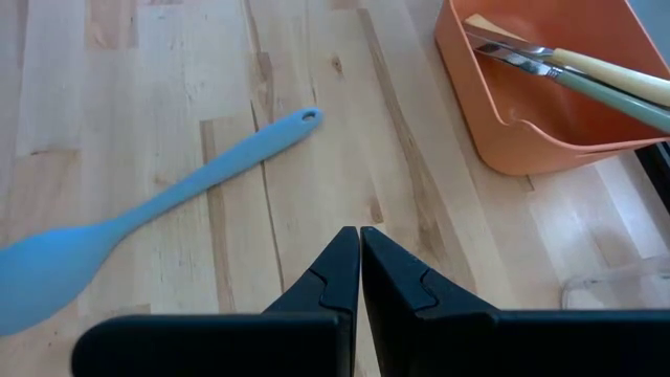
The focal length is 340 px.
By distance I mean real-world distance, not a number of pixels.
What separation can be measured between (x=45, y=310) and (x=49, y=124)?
0.459 ft

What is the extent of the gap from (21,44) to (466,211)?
0.394m

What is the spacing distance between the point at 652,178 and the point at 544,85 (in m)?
0.134

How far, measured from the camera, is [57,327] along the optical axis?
21.5 centimetres

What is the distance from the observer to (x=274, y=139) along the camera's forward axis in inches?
10.70

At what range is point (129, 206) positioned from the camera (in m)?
0.248

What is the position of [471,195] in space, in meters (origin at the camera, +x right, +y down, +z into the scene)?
(0.118, 0.006, 0.292)

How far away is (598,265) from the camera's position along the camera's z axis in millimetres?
286

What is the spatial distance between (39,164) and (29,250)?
0.213ft

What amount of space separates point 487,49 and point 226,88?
0.239m

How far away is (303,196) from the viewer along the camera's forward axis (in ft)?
0.887

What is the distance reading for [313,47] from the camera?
32.4 cm

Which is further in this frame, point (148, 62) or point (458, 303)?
point (148, 62)

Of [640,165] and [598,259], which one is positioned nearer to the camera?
[598,259]

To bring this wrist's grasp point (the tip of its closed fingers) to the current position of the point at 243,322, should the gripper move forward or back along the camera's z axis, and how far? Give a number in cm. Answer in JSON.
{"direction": "back", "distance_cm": 7.4}

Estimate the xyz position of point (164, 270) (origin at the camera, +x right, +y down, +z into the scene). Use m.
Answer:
(-0.117, 0.057, 0.237)

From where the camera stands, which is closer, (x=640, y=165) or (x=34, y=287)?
(x=34, y=287)

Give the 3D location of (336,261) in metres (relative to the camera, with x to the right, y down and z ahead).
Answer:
(0.001, 0.017, 0.080)

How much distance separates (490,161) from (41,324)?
1.138 feet

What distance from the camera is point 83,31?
0.294m

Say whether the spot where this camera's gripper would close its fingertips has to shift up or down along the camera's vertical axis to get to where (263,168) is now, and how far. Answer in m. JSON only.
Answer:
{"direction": "up", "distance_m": 0.035}

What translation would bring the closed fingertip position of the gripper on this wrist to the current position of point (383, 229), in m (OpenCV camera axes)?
(0.029, 0.014, 0.161)

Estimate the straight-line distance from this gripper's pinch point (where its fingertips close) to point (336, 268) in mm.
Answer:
34

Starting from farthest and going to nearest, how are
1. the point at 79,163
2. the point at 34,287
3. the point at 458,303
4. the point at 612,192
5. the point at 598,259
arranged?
the point at 612,192
the point at 598,259
the point at 79,163
the point at 34,287
the point at 458,303

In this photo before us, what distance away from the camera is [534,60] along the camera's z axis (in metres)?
0.297

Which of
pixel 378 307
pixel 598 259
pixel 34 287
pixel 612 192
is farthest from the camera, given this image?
pixel 612 192

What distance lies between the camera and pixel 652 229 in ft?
1.004
